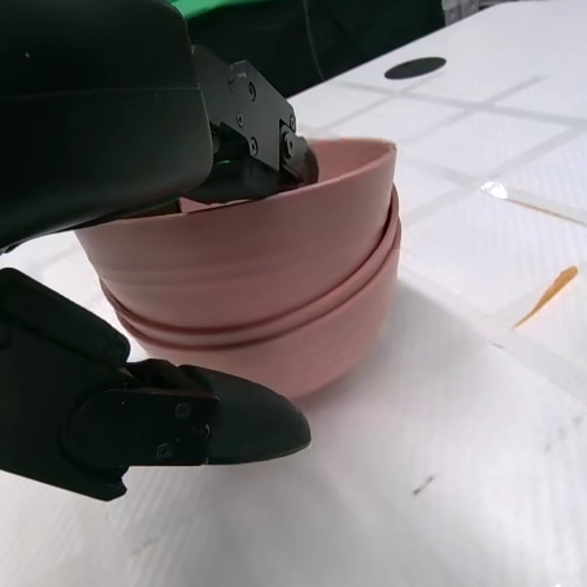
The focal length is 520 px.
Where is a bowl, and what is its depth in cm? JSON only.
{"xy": [237, 265], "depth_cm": 15.0}
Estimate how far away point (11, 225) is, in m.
0.071
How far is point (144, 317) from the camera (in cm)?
17.2
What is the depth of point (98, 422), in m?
0.096
